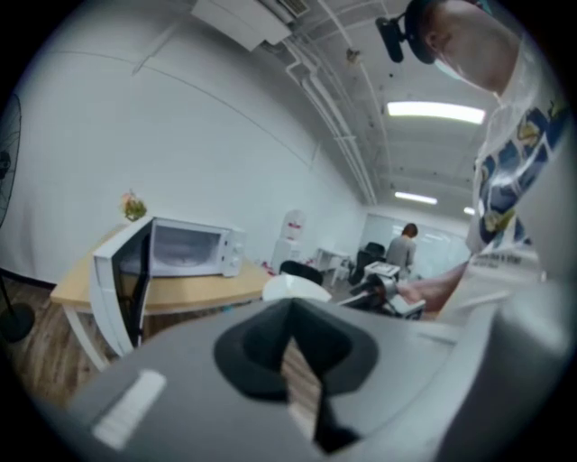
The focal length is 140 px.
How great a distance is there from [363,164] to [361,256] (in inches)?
75.28

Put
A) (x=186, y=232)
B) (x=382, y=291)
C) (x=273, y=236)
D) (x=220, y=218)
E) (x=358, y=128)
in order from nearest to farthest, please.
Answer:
(x=382, y=291), (x=186, y=232), (x=220, y=218), (x=273, y=236), (x=358, y=128)

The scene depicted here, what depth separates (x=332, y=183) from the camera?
9.113 feet

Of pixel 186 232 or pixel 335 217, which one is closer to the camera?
pixel 186 232

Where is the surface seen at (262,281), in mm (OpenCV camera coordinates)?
(-145, 275, 694)

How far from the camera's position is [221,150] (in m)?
1.16

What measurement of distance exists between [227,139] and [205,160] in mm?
329

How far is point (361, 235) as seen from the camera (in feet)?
15.67

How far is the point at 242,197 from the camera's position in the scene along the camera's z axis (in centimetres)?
144.6

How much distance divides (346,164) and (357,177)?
45.1 cm

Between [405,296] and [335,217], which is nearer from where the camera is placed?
[405,296]

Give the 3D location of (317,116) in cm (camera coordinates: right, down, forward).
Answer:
(51.2, -209.7, 204.7)

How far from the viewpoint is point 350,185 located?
3.51m

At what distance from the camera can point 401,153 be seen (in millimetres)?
2672

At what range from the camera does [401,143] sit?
234.8cm

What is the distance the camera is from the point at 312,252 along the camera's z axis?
2719 mm

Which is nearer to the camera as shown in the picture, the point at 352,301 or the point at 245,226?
the point at 352,301

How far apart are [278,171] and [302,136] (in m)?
0.80

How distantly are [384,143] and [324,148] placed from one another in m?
1.94

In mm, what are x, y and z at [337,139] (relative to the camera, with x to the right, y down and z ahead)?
(802, -1537, 1968)

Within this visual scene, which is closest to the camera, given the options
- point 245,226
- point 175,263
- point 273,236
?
point 175,263

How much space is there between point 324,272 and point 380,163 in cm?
374.3

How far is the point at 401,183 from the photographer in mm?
3824
